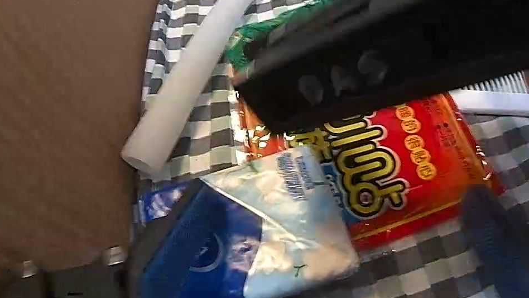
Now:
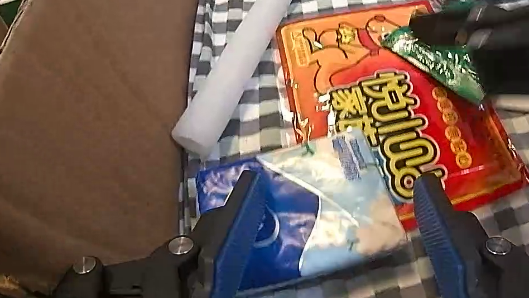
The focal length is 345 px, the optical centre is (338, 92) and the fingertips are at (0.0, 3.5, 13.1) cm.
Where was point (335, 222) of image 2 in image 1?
[279, 245]
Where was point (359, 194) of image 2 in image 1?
[304, 216]
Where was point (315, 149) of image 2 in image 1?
[259, 167]
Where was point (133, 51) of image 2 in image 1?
[82, 69]
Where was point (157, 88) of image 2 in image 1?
[107, 108]
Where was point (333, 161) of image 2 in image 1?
[277, 181]
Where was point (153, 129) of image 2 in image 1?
[102, 150]
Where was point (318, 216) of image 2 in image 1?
[262, 239]
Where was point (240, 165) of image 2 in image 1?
[183, 186]
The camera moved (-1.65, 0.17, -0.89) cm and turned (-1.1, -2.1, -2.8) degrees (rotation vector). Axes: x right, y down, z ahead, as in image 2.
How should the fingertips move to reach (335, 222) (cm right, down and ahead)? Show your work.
In image 1: (279, 245)
Lens distortion: too large to triangulate
Depth ≈ 11.2 cm
Right of the camera ≈ -0.1 cm
Down from the camera ≈ 4.4 cm
Offset = (right, down, depth) − fingertips = (-0.1, 4.4, 11.2) − (0.0, 3.5, 13.1) = (-0.1, 0.9, -1.9) cm
Between the fingers? yes
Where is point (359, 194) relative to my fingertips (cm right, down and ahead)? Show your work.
In image 1: (304, 216)
Lens distortion: small
With the camera's turn undone = (304, 216) rotated by (1.1, 2.1, 2.8) degrees = (311, 207)
Shift in x = 311 − 359 = -48 px
Pixels from centre = 311 − 338 = -27 px
Depth = (focal length × move right − pixels from centre × move ahead) ÷ shift = (345 × (-1.65) − (-27) × (-0.89)) ÷ (-48) = (-569.25 − 24.03) ÷ (-48) = -593.28 ÷ (-48) = 12.4 cm
Right of the camera = (x − centre x) × depth ÷ focal length = (359 − 338) × 12.4 ÷ 345 = 0.8 cm
Down from the camera = (y − centre y) × depth ÷ focal length = (194 − 92) × 12.4 ÷ 345 = 3.7 cm
Offset = (right, down, depth) − fingertips = (0.8, 3.7, 12.4) − (0.0, 3.5, 13.1) = (0.8, 0.2, -0.7) cm
Between the fingers? yes
